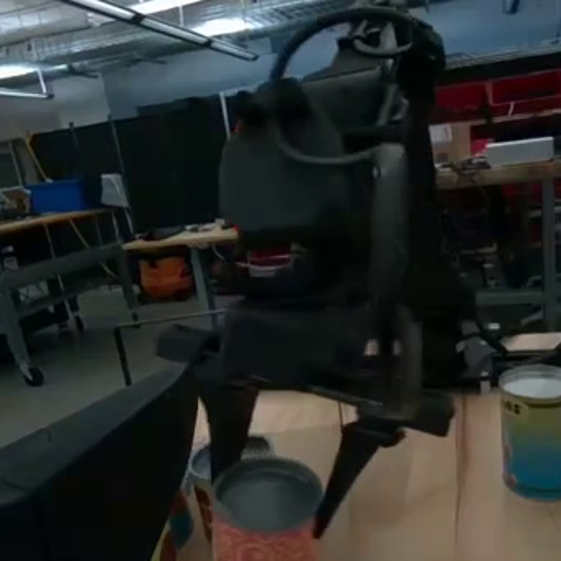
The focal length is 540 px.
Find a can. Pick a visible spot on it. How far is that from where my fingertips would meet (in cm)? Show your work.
Where the fingertips would meet: at (396, 395), depth ~ 11.0 cm
Can: at (543, 461), depth ~ 45.0 cm
Ahead = object depth - fingertip depth = 45.0 - 11.0 = 34.0 cm
Right of the fingertips ~ 15.6 cm
Down from the fingertips ~ 11.6 cm
Total distance = sqrt(ahead**2 + right**2 + down**2) = sqrt(34.0**2 + 15.6**2 + 11.6**2) = 39.2 cm
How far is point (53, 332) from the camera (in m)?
4.124
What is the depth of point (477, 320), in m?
0.722
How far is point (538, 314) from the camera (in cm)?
261.0
